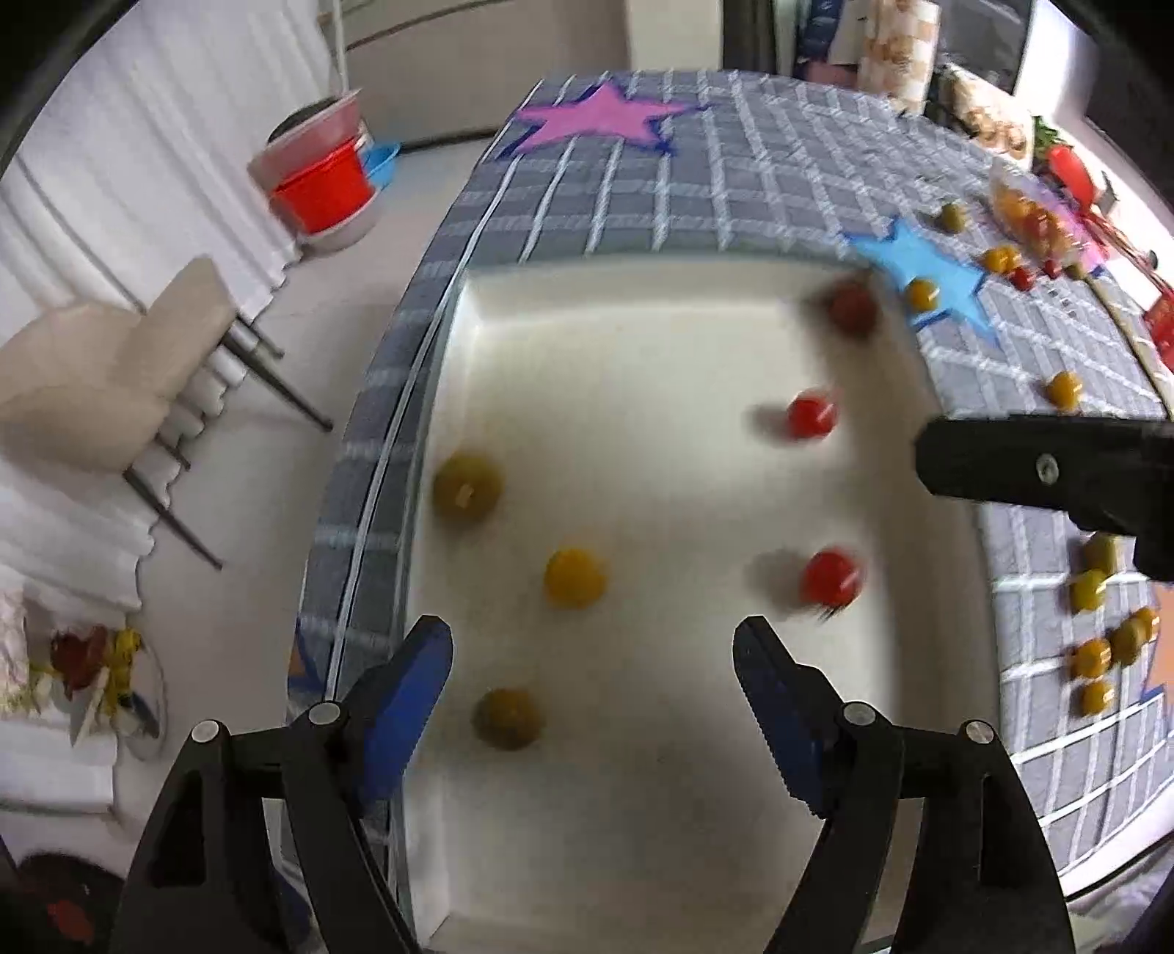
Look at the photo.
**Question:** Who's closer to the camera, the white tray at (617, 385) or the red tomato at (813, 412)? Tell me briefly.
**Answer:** The red tomato is closer to the camera.

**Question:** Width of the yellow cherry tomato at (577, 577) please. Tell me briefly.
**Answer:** My estimate is 2.1 centimetres.

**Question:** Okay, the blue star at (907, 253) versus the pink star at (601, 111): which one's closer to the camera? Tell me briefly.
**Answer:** The blue star is in front.

